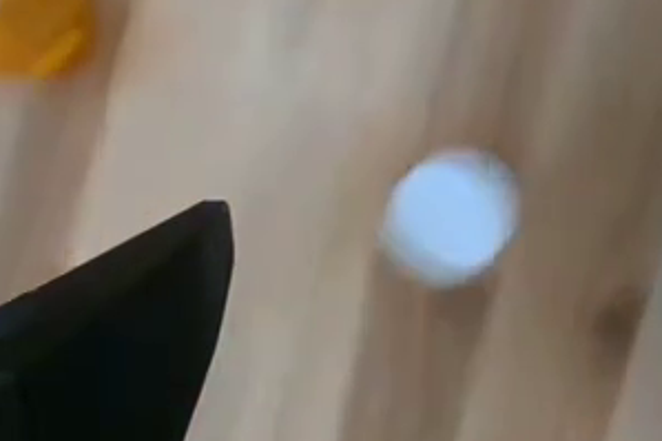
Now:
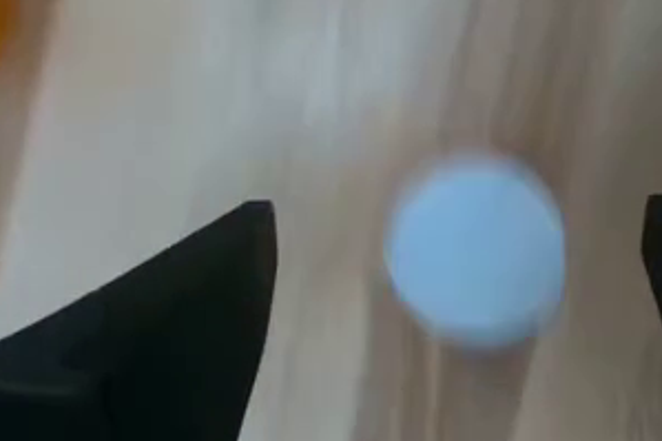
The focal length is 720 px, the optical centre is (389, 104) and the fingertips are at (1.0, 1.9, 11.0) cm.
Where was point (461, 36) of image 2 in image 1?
[445, 58]
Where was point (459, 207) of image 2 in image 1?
[441, 187]
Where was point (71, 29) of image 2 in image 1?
[139, 48]
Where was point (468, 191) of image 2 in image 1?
[447, 176]
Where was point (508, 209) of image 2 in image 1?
[478, 190]
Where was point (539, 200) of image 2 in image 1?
[503, 183]
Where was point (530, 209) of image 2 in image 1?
[496, 190]
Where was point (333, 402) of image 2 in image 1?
[338, 350]
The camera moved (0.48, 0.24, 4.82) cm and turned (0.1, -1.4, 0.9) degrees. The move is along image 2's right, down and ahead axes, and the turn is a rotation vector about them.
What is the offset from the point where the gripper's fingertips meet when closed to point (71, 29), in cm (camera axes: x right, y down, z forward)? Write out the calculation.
In image 1: (139, 48)
Lens distortion: small
Corrected for the turn = (139, 48) rotated by (-0.1, 1.4, -0.9) degrees = (158, 53)
Shift in x = 158 - 71 = 87 px
Pixels from centre = 158 - 389 = -231 px
Depth = (focal length · move right - pixels from centre · move ahead) / shift = (720 · 0.48 - (-231) · 4.82) / 87 = (345.6 - (-1113.42)) / 87 = 1459.02 / 87 = 16.8 cm
Right of the camera = (x - centre x) · depth / focal length = (71 - 389) · 16.8 / 720 = -7.4 cm
Down from the camera = (y - centre y) · depth / focal length = (29 - 104) · 16.8 / 720 = -1.8 cm
From the fingertips = (right, down, depth) - fingertips = (-7.4, -1.8, 16.8) - (1.0, 1.9, 11.0) = (-8.4, -3.7, 5.8) cm
Is that point where the fingertips would close? no
